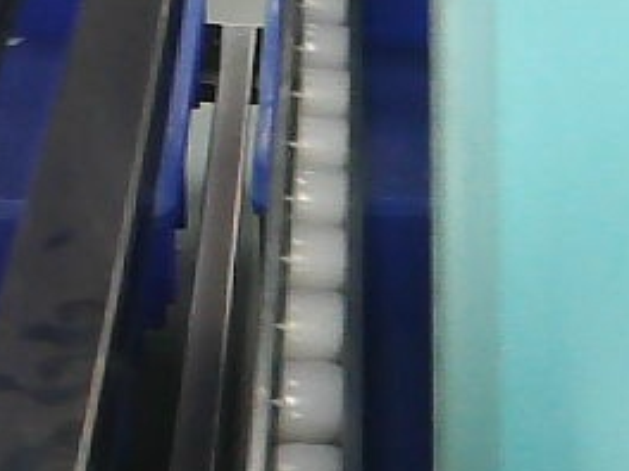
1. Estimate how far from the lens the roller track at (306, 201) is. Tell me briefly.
In this image, the depth of the roller track at (306, 201) is roughly 48.4 cm.
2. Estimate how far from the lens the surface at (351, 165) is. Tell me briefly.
In this image, the depth of the surface at (351, 165) is roughly 50.6 cm.
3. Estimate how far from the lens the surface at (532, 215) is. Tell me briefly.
In this image, the depth of the surface at (532, 215) is roughly 20.3 cm.
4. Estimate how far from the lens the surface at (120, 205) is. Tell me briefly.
In this image, the depth of the surface at (120, 205) is roughly 46.0 cm.
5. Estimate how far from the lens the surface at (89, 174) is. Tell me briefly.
In this image, the depth of the surface at (89, 174) is roughly 47.4 cm.
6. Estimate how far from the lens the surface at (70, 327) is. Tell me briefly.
In this image, the depth of the surface at (70, 327) is roughly 41.5 cm.
